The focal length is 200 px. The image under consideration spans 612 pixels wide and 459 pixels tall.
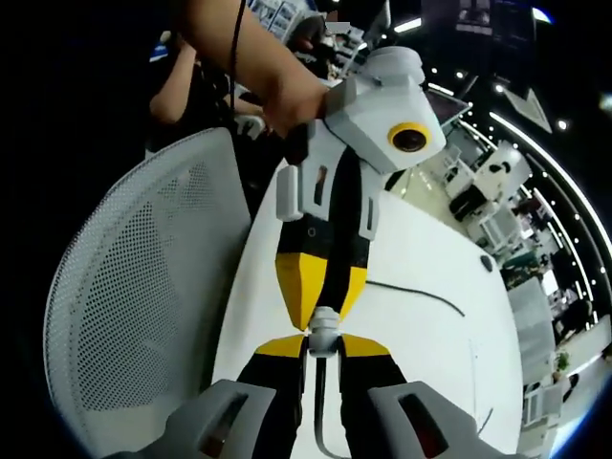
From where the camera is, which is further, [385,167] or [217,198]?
[217,198]

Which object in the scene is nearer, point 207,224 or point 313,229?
point 313,229

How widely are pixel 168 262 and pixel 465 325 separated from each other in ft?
2.103

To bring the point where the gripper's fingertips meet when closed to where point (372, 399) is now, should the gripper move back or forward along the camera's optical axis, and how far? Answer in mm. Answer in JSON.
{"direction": "back", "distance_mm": 79}

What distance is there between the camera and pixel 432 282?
437 millimetres

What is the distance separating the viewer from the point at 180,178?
0.569 feet

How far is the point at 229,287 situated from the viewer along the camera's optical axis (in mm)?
272

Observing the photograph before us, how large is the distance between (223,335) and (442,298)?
0.478m

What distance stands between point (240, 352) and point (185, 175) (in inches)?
8.49

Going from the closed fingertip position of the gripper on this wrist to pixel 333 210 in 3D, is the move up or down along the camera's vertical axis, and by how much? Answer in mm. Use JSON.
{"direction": "up", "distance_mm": 82}

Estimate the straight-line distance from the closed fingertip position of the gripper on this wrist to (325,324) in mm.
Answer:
13

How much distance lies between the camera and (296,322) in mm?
120

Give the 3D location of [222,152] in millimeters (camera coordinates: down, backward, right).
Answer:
(-110, -227, -120)

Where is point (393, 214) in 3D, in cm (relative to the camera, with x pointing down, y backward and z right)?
(-6.4, -53.7, 22.0)

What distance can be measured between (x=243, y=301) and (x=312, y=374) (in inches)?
5.29

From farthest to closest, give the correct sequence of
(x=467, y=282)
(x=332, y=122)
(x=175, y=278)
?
(x=467, y=282) > (x=175, y=278) > (x=332, y=122)

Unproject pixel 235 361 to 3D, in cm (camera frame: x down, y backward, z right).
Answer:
(15.0, -19.8, -9.6)

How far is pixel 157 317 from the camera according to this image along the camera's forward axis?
0.154 metres

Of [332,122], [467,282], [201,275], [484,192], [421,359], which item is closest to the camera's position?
[332,122]

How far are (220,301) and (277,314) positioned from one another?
8.3 centimetres

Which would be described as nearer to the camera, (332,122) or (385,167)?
(332,122)

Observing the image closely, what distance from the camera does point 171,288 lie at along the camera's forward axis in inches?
7.08

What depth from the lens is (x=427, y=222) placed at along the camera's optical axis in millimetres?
614

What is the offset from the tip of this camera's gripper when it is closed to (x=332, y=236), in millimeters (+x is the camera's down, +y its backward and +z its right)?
(-62, -3, 7)

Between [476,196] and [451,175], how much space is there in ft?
3.454

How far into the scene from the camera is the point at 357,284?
147 mm

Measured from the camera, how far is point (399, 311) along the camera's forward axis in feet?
1.128
